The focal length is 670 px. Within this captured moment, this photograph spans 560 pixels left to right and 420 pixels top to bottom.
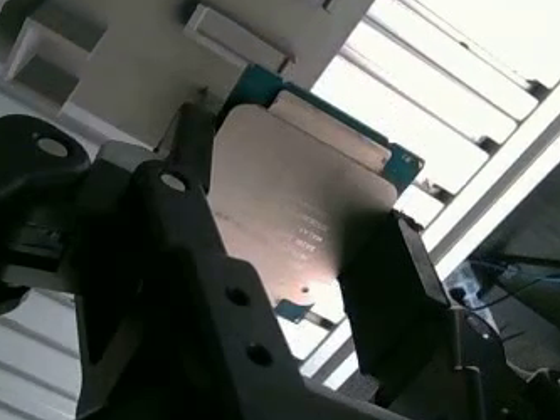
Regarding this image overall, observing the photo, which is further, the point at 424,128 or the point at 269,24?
the point at 424,128

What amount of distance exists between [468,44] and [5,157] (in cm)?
31.1

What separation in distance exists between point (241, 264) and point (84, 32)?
27.0cm

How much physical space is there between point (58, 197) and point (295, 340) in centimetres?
37.0

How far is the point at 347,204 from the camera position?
0.147 metres

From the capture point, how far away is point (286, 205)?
0.146 m

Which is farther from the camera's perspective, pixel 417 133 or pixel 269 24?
pixel 417 133

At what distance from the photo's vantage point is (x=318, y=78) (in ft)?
1.196

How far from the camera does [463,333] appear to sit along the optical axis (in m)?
0.115

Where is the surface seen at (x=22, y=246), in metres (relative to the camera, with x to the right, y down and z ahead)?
(-0.039, 0.006, 0.099)

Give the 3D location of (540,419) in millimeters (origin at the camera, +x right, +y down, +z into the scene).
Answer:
(42, 34, 108)

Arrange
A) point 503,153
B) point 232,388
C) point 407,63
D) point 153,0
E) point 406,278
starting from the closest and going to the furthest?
point 232,388
point 406,278
point 153,0
point 407,63
point 503,153

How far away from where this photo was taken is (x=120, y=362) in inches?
3.63

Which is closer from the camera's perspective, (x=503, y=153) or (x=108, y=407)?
(x=108, y=407)

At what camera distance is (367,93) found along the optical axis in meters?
0.372

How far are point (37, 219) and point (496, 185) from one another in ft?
1.139

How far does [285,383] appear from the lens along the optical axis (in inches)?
2.93

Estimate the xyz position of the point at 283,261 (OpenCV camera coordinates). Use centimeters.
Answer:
(0.1, 1.2, 15.3)

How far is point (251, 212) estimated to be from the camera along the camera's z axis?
0.481 ft

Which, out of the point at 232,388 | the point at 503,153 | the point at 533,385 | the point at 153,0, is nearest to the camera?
the point at 232,388

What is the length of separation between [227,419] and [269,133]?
0.080 m

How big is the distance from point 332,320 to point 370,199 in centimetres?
31.4

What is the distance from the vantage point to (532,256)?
4.640 ft
